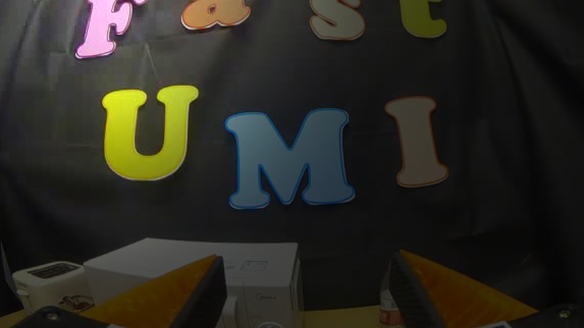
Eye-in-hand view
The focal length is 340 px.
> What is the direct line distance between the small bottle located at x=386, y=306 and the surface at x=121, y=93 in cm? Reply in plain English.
Estimated: 99.7 cm.
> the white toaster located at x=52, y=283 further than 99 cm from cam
no
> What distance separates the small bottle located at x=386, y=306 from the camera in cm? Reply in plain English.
Close to 66.3 cm.
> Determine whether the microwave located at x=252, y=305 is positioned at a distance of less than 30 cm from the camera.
no
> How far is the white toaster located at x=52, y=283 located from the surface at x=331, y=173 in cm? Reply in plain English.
About 79.9 cm, straight-line.
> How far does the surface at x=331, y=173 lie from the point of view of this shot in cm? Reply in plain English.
Depth: 90.4 cm.
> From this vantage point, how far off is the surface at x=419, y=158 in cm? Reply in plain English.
About 90.6 cm from the camera.
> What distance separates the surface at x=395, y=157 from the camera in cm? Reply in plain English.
Maybe 91.3 cm.
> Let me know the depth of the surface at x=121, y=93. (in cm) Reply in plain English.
The camera is 90.9 cm from the surface at x=121, y=93.
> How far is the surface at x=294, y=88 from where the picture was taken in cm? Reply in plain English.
About 92.7 cm from the camera.
